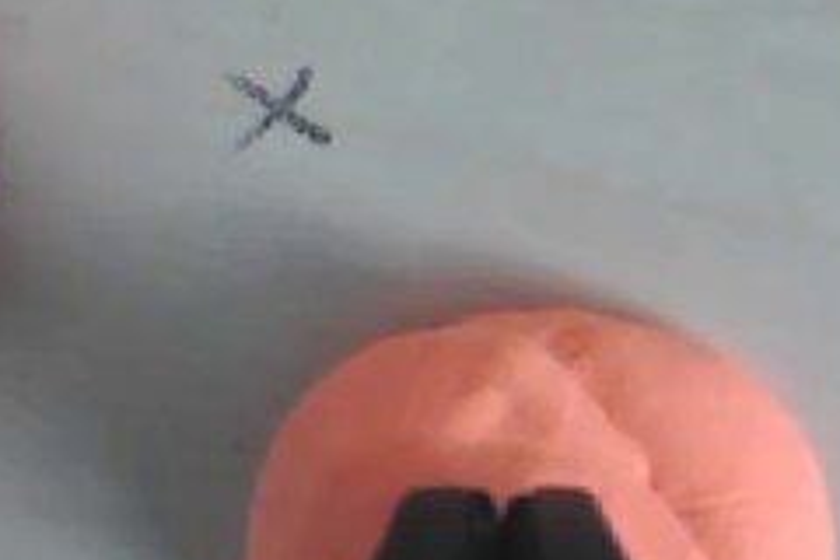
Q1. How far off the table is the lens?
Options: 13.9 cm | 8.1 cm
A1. 13.9 cm

